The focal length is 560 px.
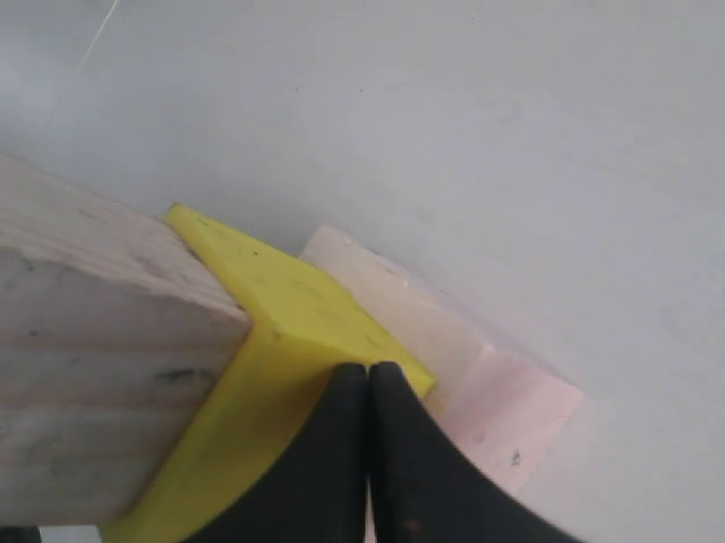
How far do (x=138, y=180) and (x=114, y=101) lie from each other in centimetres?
14.9

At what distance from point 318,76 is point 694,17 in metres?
0.222

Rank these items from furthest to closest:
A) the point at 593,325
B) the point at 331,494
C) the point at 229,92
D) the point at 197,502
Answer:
the point at 229,92
the point at 593,325
the point at 197,502
the point at 331,494

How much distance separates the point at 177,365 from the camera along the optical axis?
10.4cm

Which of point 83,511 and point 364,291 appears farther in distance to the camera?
point 364,291

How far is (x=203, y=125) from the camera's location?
45.1 cm

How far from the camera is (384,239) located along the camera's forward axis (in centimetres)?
28.9

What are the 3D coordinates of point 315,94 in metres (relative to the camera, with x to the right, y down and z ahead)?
(-0.030, -0.103, 0.370)

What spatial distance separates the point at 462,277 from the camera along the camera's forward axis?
0.251m

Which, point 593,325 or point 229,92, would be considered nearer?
point 593,325

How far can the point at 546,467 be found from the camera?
0.202 metres

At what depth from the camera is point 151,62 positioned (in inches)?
22.08

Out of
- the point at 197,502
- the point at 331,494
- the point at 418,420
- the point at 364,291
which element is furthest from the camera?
the point at 364,291

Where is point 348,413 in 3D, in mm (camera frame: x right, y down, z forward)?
(-2, 27, 93)

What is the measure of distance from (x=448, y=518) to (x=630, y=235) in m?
0.178

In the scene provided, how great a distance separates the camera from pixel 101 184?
0.533 metres

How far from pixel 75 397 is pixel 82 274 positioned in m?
0.023

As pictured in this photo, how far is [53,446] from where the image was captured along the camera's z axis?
0.095 metres

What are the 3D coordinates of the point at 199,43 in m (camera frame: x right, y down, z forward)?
(-0.144, -0.186, 0.506)

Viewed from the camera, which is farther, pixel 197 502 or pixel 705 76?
pixel 705 76

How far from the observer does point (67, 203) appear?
111 millimetres

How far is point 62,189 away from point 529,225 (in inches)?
7.16

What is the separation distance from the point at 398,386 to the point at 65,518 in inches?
2.54
